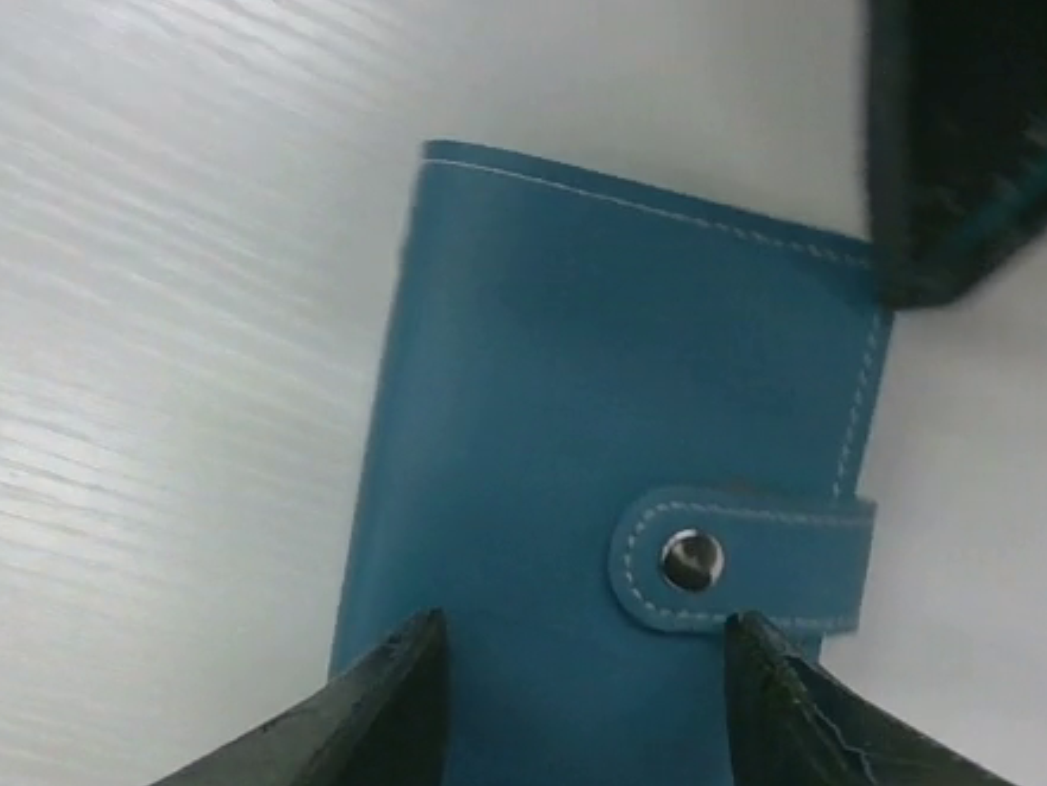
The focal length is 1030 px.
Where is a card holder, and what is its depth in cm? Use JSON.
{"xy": [637, 355], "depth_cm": 15.3}
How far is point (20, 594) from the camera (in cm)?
14.9
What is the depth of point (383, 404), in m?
0.15
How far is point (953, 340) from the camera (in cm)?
18.4
